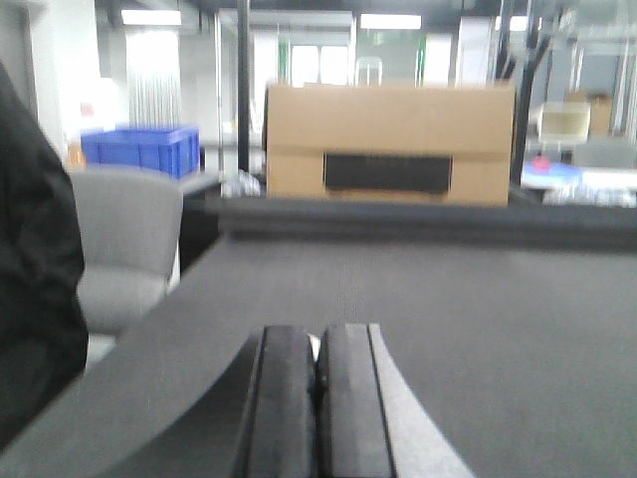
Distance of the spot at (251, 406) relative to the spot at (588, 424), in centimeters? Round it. 39 cm
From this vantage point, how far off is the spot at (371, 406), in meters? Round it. 0.08 m
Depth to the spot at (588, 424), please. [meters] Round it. 0.37 m
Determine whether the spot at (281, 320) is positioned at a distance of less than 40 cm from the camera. No
